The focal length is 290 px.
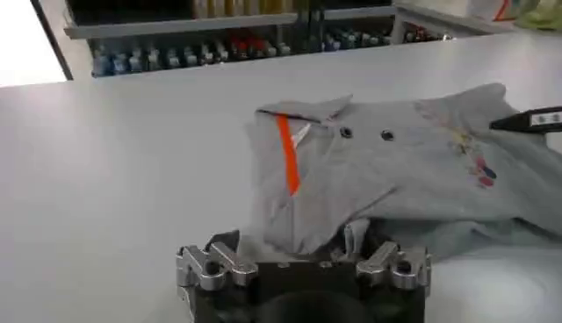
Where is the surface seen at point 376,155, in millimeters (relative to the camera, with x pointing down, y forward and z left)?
(-9, 272, -88)

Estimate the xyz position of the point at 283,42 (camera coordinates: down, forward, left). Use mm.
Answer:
(-607, 1431, -6)

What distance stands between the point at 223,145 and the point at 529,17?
0.99 m

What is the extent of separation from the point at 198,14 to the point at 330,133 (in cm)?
109.8

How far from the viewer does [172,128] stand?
364 millimetres

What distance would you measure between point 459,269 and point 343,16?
1.36 metres

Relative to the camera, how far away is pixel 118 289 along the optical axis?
19.7cm

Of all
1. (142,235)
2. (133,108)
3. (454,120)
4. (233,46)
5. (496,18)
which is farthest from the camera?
(233,46)

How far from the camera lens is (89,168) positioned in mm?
301

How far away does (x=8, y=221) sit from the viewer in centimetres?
24.3

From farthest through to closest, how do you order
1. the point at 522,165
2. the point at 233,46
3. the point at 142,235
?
the point at 233,46, the point at 522,165, the point at 142,235

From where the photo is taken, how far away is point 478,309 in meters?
0.19

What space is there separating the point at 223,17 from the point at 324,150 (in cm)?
109.6

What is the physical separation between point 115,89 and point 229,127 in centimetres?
22.7

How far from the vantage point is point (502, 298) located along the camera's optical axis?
194 mm

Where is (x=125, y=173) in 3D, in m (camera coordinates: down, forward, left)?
(0.008, 0.294, 0.160)

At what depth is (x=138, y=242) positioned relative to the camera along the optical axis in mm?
227

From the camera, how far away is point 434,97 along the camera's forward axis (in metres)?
0.45

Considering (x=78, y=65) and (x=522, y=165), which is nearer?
(x=522, y=165)

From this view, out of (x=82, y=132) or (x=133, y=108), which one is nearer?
(x=82, y=132)

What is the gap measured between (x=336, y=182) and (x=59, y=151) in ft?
1.01

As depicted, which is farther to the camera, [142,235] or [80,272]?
[142,235]

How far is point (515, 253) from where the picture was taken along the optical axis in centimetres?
22.3
